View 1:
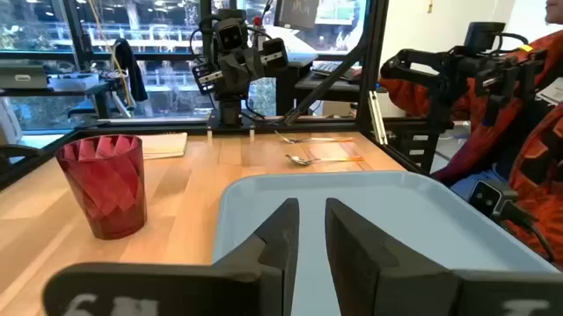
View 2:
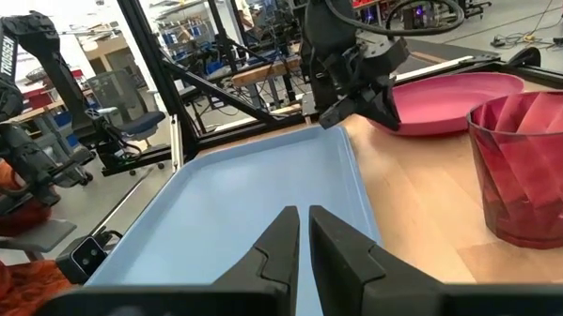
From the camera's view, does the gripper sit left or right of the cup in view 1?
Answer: right
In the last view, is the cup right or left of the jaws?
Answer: right
